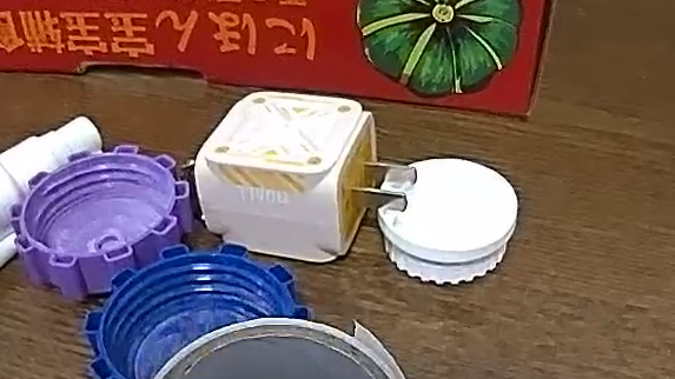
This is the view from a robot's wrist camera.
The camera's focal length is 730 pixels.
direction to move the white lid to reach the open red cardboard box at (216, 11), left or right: left
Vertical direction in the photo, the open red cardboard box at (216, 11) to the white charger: down.
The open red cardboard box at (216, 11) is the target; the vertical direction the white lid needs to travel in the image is up.
